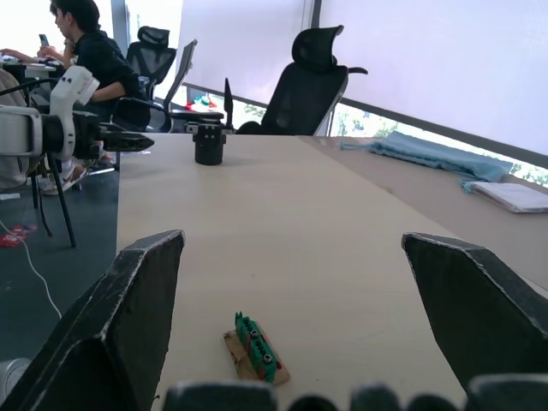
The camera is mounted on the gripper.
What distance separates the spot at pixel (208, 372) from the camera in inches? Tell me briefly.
8.2 inches from the camera.

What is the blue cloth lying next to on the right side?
A white, flat, book-like item

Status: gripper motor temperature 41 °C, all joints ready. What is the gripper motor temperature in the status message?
The gripper motor temperature is 41 °C.

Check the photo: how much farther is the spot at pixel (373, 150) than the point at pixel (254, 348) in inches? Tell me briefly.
Estimated 22.2 inches.

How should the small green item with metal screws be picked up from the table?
Grip it gently by its sides

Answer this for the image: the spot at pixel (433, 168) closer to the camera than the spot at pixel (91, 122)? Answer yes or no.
No.

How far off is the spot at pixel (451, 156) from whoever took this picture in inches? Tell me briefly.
About 28.9 inches from the camera.

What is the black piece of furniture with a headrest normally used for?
It is normally used for sitting on, such as when working at a desk.

